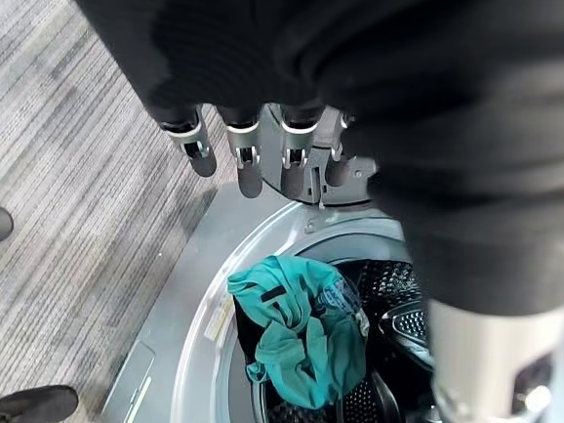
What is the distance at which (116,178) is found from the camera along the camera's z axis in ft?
1.775

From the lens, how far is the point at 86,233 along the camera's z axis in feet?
1.668

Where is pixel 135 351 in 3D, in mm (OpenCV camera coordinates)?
(-253, 241, 509)

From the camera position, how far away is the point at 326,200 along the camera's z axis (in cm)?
38.3

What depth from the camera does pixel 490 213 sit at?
52mm

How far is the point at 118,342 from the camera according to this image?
0.535 m

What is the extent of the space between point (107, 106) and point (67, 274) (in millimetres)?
290

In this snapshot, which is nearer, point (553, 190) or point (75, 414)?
point (553, 190)

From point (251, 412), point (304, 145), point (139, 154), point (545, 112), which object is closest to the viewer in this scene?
point (545, 112)

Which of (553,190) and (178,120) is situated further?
(178,120)

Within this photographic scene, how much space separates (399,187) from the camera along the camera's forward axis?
6.4cm

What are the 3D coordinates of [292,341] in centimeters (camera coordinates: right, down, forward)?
(1.3, 17.0, 38.7)

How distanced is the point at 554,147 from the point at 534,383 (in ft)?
0.195

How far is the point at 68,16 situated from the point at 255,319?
1.822 ft

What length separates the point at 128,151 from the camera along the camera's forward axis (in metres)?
0.555

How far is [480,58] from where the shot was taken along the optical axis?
1.72 inches

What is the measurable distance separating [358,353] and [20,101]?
23.78 inches

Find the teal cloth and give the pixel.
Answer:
(302, 328)
